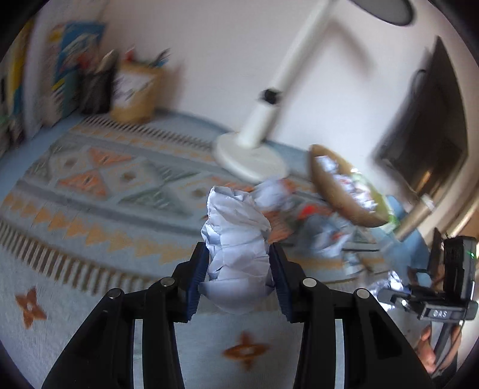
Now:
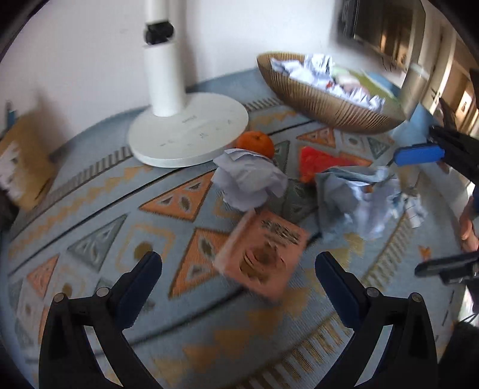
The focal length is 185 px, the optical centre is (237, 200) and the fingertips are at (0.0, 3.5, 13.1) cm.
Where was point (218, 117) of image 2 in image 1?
[270, 163]
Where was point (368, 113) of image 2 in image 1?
[360, 208]
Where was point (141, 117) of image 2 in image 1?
[228, 134]
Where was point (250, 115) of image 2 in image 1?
[288, 176]
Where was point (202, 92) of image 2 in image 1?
[270, 146]
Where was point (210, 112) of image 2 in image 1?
[268, 159]
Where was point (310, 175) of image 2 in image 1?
[306, 216]
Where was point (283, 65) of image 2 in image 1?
[324, 157]
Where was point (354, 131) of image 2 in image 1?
[347, 217]
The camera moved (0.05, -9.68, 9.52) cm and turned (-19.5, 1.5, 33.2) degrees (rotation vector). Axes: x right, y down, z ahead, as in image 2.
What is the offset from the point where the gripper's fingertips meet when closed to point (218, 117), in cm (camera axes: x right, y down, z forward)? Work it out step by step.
Match in image 1: (270, 163)
Lens distortion: too large to triangulate
Depth by eye ≈ 20.8 cm
Right of the camera ≈ -2.4 cm
Down from the camera ≈ -10.2 cm
Offset = (right, down, depth) - fingertips = (-2.4, -10.2, 20.8) - (0.0, 3.5, 13.1) = (-2.4, -13.7, 7.7) cm
Between the fingers? no
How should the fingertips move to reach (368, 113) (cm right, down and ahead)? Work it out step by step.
Match in image 1: (360, 208)
Lens distortion: too large to triangulate
Depth by eye ≈ 16.9 cm
Right of the camera ≈ 16.4 cm
Down from the camera ≈ -10.9 cm
Offset = (right, down, depth) - fingertips = (16.4, -10.9, 16.9) - (0.0, 3.5, 13.1) = (16.4, -14.4, 3.8) cm
Between the fingers? no
